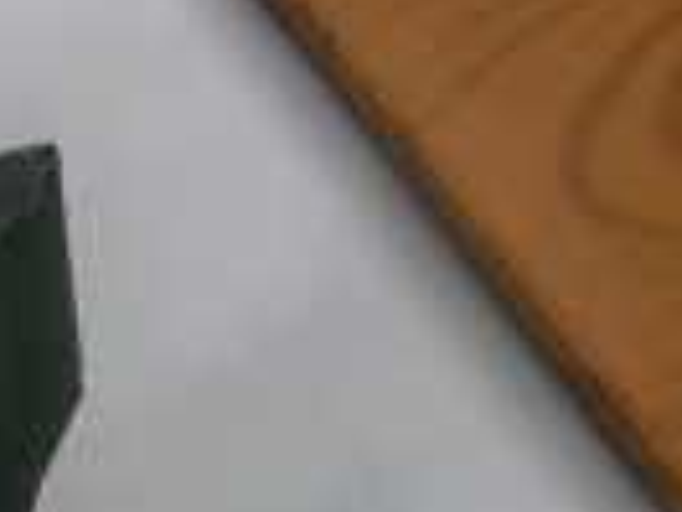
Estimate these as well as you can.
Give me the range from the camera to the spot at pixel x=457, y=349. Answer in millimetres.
Approximately 190 millimetres
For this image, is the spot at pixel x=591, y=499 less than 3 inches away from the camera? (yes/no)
No
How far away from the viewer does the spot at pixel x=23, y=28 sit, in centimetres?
Approximately 20.5 centimetres
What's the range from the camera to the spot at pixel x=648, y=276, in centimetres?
Approximately 20.2 centimetres
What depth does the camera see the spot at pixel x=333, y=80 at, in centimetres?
Approximately 21.4 centimetres
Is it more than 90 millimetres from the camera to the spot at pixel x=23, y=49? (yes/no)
Yes
